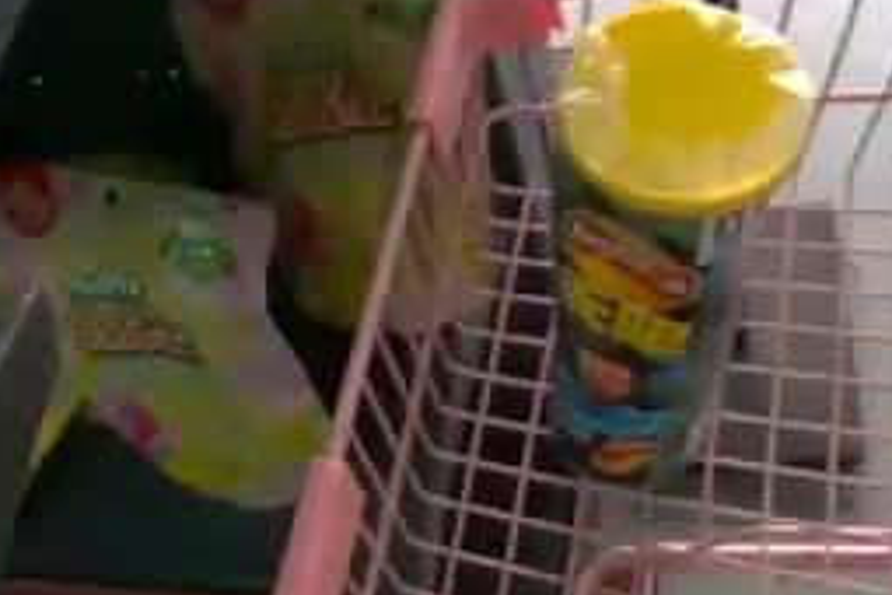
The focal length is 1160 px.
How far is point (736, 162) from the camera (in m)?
0.311
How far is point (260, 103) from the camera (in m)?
0.596
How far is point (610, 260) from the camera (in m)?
0.362
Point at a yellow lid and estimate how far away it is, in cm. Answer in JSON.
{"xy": [690, 89], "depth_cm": 32.2}
